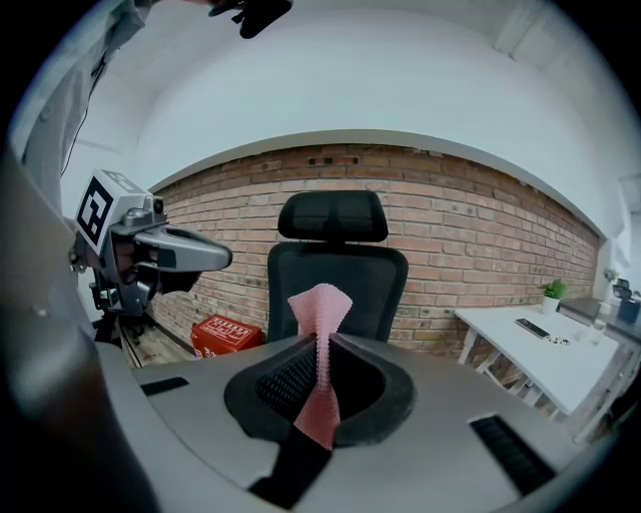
- i need the depth for the cloth at pixel column 321, row 356
- About 96 mm.
- Judge whether the point at column 373, row 145 lies more than 1000 mm away from the camera.
- No.
- What's the range from the camera to the point at column 345, row 325?
- About 525 mm.
- What's the distance from my viewpoint to the point at column 289, row 348?
- About 82 mm.
- Compute the depth of the point at column 201, row 149 in camera coordinates.
- About 619 mm.
- At what distance from the camera does the point at column 349, row 264 appear?
- About 545 mm.
- What is the distance between the camera and the point at column 374, row 205?
- About 427 mm.
